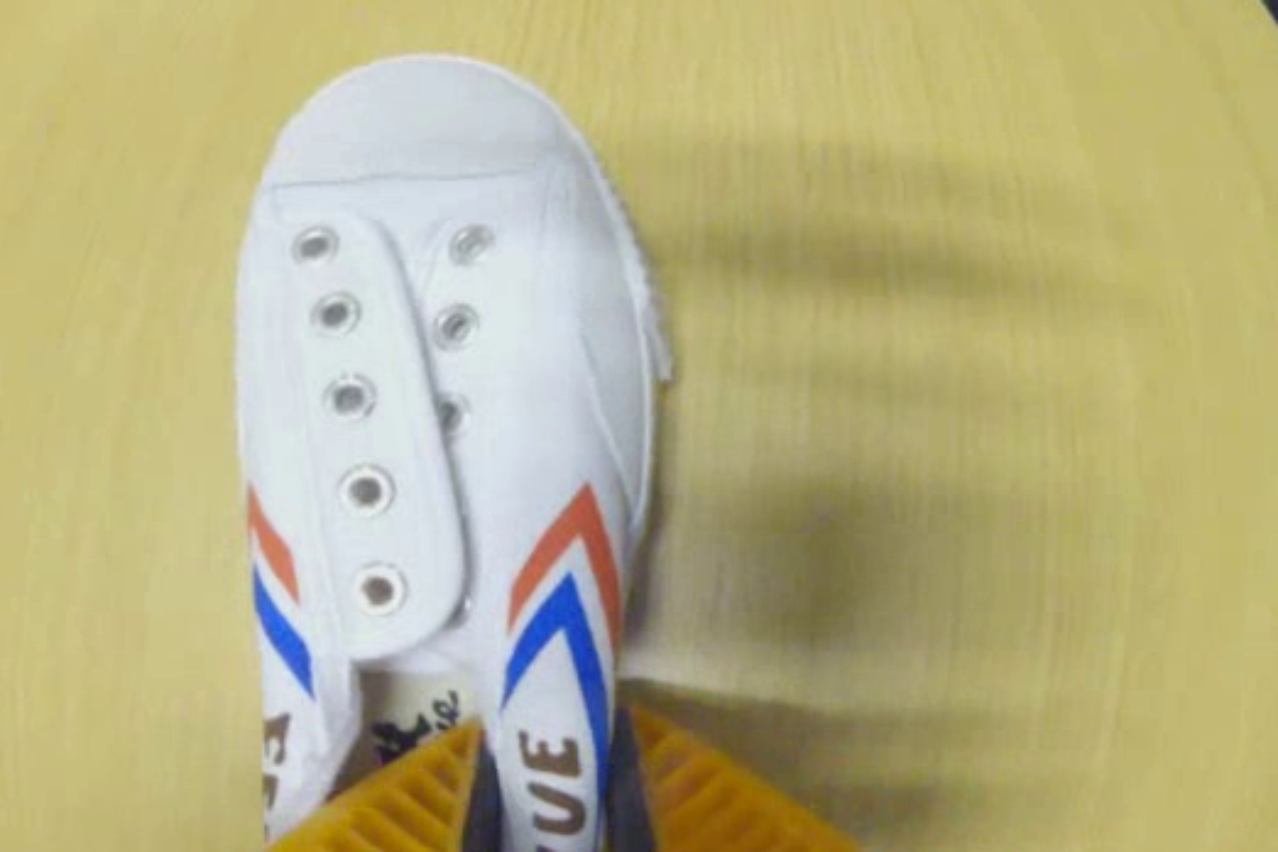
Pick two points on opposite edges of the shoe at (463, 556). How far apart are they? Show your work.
Physical size ≈ 6.8 cm
Edges: (253, 550), (632, 561)
Apparent size = √((632 − 253)² + (561 − 550)²) = 379 px
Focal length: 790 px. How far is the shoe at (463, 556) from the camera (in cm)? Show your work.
Distance = focal length × physical size / apparent size = 790 × 6.8 / 379 = 14.2 cm
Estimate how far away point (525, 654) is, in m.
0.126
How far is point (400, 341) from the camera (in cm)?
13.7
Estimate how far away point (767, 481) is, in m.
0.173
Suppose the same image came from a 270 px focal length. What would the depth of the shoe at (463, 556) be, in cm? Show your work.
Distance = focal length × physical size / apparent size = 270 × 6.8 / 379 = 4.8 cm
